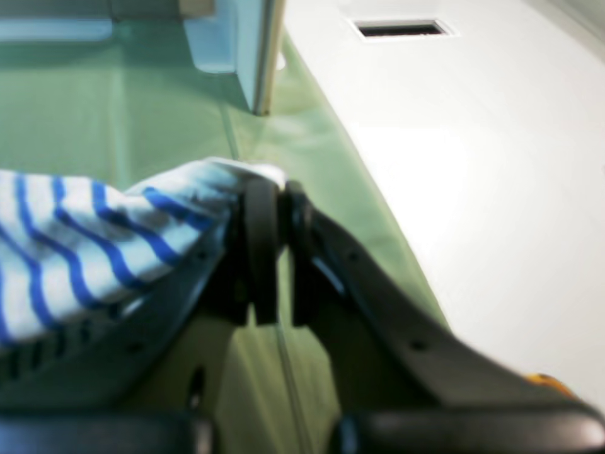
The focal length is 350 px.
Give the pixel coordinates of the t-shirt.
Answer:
(2, 252)

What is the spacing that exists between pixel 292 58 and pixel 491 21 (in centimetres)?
53.4

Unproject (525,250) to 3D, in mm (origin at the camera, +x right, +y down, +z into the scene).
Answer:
(266, 28, 431)

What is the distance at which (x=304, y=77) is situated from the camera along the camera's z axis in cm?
53.1

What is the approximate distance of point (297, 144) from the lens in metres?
0.456

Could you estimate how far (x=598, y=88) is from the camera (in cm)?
70.4

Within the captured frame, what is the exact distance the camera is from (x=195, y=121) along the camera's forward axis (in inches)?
17.95

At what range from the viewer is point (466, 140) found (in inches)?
20.71

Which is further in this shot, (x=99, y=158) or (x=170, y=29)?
(x=170, y=29)

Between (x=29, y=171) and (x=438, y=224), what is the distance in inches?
18.80

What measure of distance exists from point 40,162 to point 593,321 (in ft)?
2.109

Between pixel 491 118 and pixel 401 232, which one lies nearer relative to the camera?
pixel 401 232

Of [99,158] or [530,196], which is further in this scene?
[530,196]

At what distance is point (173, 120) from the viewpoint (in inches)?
17.77

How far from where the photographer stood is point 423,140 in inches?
19.99

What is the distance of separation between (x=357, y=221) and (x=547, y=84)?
542mm

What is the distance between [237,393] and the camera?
288 mm

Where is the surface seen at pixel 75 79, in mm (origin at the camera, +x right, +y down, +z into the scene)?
(-320, -208, 463)
